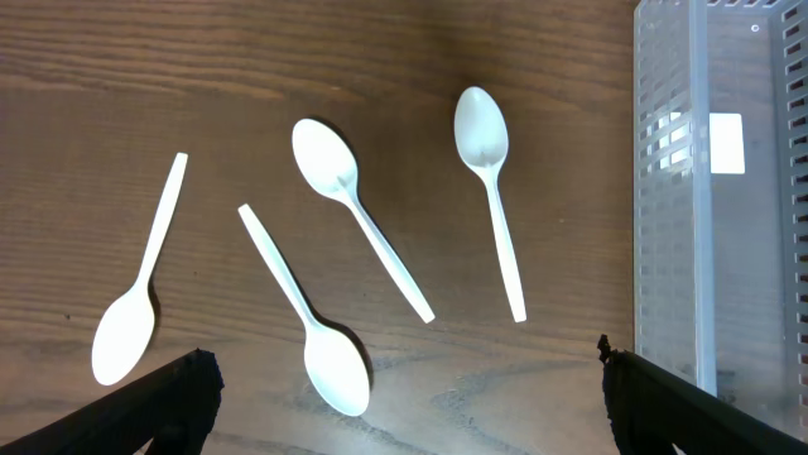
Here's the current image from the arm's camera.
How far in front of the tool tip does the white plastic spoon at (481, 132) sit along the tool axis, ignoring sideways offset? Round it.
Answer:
22 centimetres
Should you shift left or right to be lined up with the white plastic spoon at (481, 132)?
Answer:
Right
